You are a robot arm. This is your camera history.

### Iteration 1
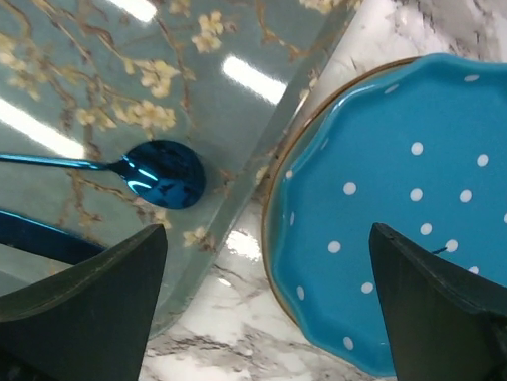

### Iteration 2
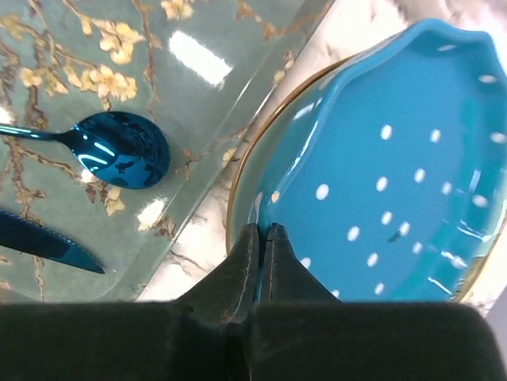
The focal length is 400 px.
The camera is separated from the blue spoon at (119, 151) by 19.8 cm.
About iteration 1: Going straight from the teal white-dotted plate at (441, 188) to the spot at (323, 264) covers 8.4 cm.
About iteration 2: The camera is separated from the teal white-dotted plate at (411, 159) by 20.2 cm.
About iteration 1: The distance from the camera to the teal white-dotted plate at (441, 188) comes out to 22.8 cm.
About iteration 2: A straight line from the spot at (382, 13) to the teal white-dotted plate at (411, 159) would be 10.4 cm long.
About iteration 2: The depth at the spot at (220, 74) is 22.4 cm.
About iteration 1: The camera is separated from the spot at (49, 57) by 22.4 cm.
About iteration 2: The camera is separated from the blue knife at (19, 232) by 21.9 cm.
